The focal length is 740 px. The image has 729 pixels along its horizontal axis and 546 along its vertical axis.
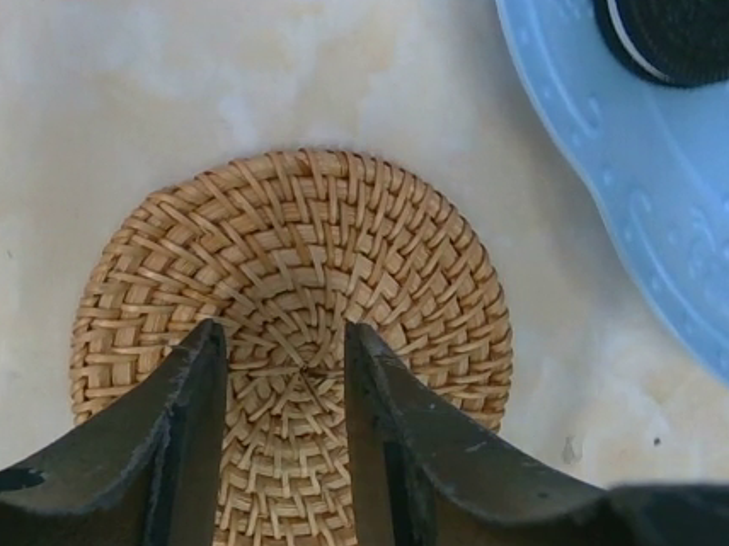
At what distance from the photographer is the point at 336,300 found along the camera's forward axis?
0.161 meters

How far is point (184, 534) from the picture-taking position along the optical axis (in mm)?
89

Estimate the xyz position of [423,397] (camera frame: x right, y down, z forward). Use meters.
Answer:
(0.008, 0.017, 0.106)

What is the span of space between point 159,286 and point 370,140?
5.6cm

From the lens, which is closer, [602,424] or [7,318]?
[7,318]

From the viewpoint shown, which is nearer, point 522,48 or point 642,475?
point 522,48

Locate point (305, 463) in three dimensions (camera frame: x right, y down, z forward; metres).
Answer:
(-0.013, 0.042, 0.164)

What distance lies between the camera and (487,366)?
0.176 m

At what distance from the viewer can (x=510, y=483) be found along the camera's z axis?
7.4 cm

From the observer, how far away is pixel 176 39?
0.146 meters

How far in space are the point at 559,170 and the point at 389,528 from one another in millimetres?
117

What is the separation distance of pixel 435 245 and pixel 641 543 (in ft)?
0.438

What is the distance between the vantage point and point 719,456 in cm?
20.9

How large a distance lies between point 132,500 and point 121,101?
3.98 inches

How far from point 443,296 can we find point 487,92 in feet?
0.157

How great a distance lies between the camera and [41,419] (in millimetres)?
148

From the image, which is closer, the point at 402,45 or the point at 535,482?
the point at 535,482

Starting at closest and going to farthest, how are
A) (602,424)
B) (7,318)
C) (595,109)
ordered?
(7,318) < (595,109) < (602,424)

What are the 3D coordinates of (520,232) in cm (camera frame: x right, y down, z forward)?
(3.6, -1.0, 17.9)

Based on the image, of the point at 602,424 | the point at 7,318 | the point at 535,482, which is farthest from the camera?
the point at 602,424

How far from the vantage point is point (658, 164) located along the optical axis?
0.180 m

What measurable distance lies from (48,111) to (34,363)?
0.170 ft

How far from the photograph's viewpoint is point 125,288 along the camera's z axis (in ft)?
0.484
